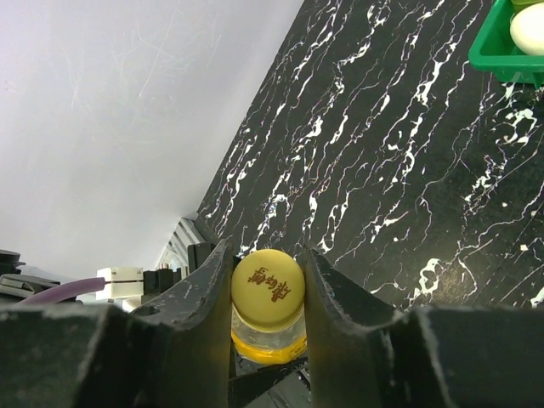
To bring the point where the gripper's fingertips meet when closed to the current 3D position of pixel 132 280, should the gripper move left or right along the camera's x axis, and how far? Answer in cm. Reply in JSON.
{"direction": "left", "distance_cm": 7.2}

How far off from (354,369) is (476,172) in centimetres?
39.5

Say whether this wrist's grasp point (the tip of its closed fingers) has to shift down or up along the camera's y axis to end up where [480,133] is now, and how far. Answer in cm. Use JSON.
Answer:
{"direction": "up", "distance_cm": 10.7}

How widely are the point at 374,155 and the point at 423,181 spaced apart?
8.9 centimetres

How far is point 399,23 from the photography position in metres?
0.519

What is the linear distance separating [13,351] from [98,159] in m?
0.752

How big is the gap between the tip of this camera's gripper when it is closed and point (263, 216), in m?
0.479

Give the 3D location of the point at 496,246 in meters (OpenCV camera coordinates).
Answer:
(0.233, 0.040, 0.347)

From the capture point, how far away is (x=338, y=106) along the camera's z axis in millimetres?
565

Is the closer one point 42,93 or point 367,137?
point 367,137

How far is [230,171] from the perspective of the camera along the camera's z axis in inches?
29.48

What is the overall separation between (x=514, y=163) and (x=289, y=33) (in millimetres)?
554

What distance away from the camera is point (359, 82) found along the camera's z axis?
1.790 ft

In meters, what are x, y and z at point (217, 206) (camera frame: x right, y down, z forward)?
(-0.131, -0.001, 0.751)

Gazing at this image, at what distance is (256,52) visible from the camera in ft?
2.490

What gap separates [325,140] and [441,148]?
0.197 metres

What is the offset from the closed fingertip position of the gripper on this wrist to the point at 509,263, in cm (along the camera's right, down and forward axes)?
(24.0, 3.7, 18.6)

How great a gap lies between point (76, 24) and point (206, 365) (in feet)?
2.269

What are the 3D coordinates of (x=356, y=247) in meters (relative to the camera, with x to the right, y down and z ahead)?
(0.114, 0.056, 0.468)

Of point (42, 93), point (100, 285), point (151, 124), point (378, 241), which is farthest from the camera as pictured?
point (151, 124)

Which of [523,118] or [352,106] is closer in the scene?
[523,118]

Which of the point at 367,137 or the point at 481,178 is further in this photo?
the point at 367,137

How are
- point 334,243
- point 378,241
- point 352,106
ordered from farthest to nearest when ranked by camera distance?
1. point 352,106
2. point 334,243
3. point 378,241

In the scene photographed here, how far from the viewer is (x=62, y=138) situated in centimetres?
64.0

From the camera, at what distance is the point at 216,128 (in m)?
0.791

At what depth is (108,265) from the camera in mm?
809

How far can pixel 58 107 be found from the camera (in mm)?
614
